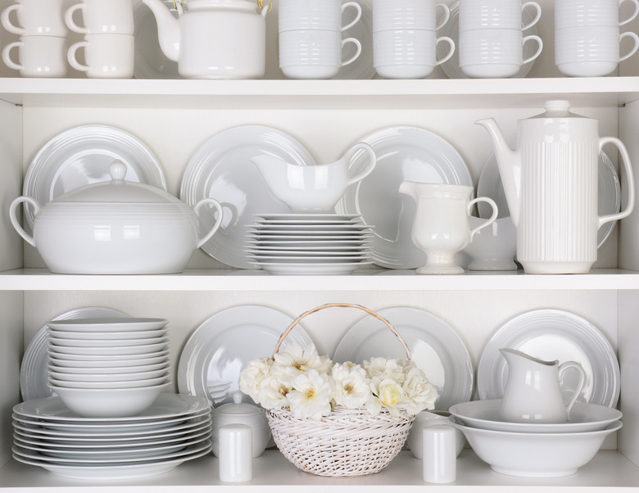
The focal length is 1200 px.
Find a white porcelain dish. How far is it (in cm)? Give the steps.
Pixel: (496, 423)
Edge pixels: (451, 413), (620, 418)
Size in pixels = √((620 - 451)² + (418 - 413)²) = 169 px
Actual size ≈ 25.1 cm
Depth = focal length × actual size / size in pixels = 1200 × 25.1 / 169 = 178.2 cm
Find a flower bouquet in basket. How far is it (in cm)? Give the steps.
Pixel: (338, 404)
Edge pixels: (240, 388), (432, 408)
Size in pixels = √((432 - 240)² + (408 - 388)²) = 193 px
Actual size ≈ 27.5 cm
Depth = focal length × actual size / size in pixels = 1200 × 27.5 / 193 = 171.0 cm
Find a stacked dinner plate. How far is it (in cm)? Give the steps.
Pixel: (112, 437)
Edge pixels: (14, 442), (209, 434)
Size in pixels = √((209 - 14)² + (442 - 434)²) = 195 px
Actual size ≈ 28.2 cm
Depth = focal length × actual size / size in pixels = 1200 × 28.2 / 195 = 173.5 cm
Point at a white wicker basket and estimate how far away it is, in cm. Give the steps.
Pixel: (340, 431)
Edge pixels: (320, 475), (389, 323)
Size in pixels = √((389 - 320)² + (475 - 323)²) = 167 px
Actual size ≈ 23.9 cm
Depth = focal length × actual size / size in pixels = 1200 × 23.9 / 167 = 171.7 cm
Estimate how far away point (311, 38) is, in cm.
172.1
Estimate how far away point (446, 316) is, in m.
1.930
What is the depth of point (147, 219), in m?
1.693
